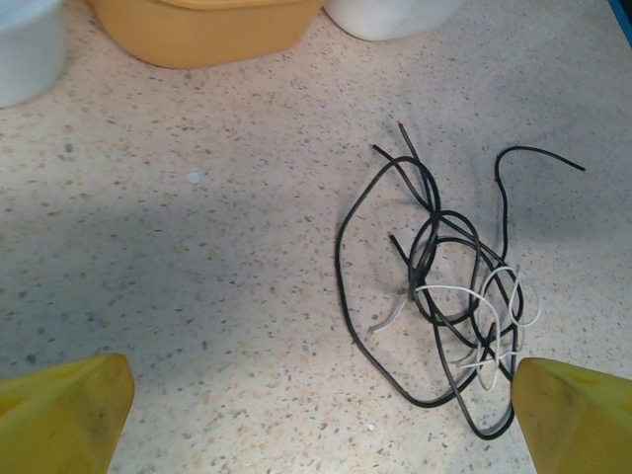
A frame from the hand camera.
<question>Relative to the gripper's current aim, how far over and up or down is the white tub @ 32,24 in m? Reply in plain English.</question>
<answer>Needs 0.115 m left and 0.079 m up to point at the white tub @ 32,24.</answer>
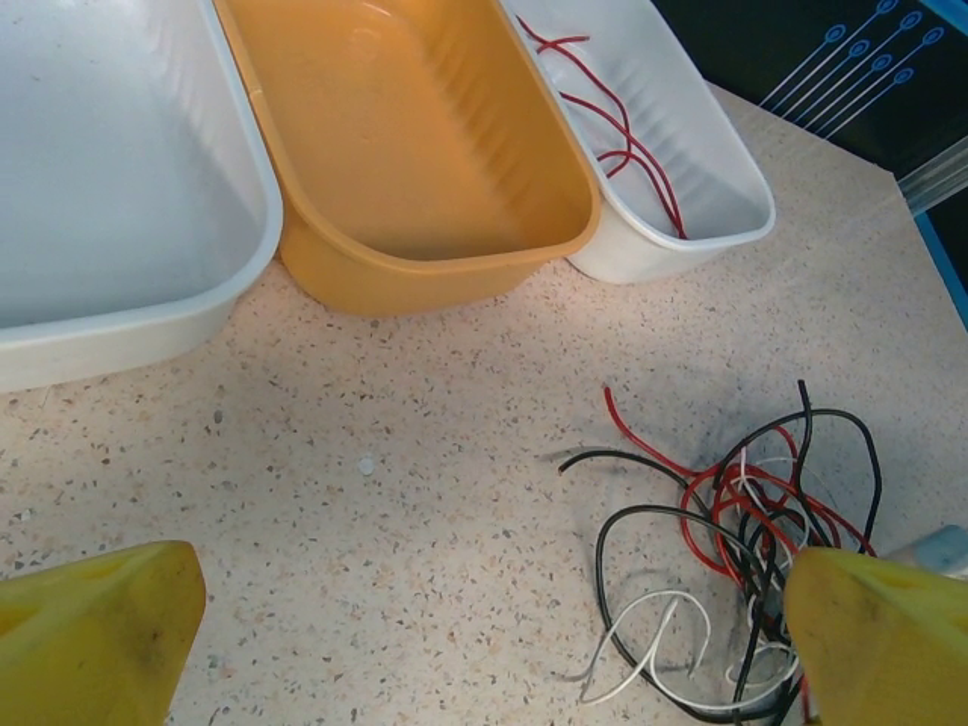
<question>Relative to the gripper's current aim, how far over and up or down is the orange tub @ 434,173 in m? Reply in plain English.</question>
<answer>Needs 0.035 m left and 0.015 m up to point at the orange tub.</answer>
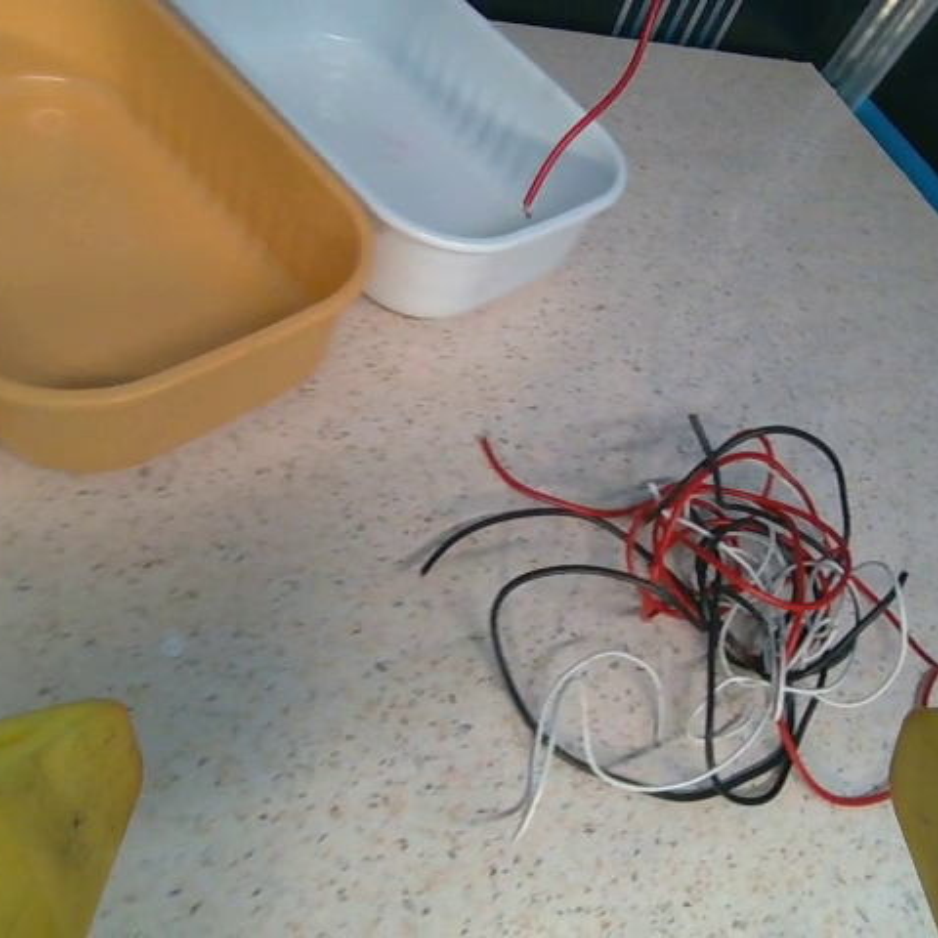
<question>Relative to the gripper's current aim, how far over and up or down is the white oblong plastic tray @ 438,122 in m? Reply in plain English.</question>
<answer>Needs 0.048 m left and 0.051 m up to point at the white oblong plastic tray @ 438,122.</answer>
